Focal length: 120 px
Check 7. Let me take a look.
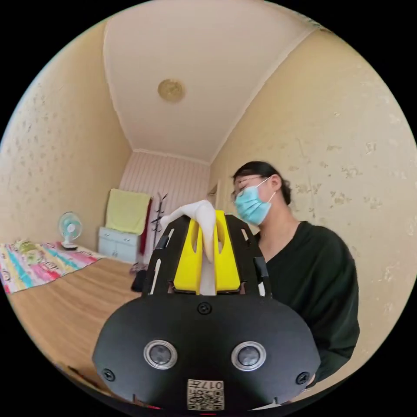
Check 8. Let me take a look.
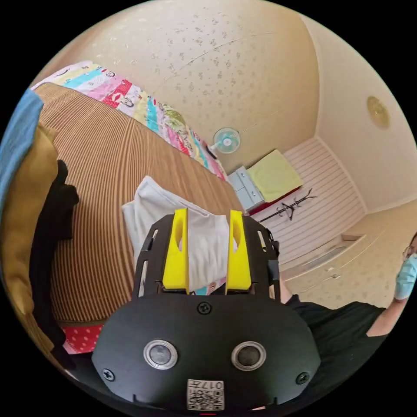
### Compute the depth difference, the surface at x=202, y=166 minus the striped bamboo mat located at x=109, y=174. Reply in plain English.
The surface at x=202, y=166 is farther by 2.6 ft.

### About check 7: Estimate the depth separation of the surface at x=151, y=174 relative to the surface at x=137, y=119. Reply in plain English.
That's about 3.7 ft.

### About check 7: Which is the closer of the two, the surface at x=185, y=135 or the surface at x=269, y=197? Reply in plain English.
The surface at x=269, y=197 is closer.

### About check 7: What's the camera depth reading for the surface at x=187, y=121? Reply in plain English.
Roughly 6.8 ft.

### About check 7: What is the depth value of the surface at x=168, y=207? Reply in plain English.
Maybe 10.1 ft.

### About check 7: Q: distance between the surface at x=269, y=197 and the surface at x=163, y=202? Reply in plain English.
I'd say 10.0 ft.

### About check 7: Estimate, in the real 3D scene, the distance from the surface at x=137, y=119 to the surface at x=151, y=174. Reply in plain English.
Around 4.9 ft, point to point.

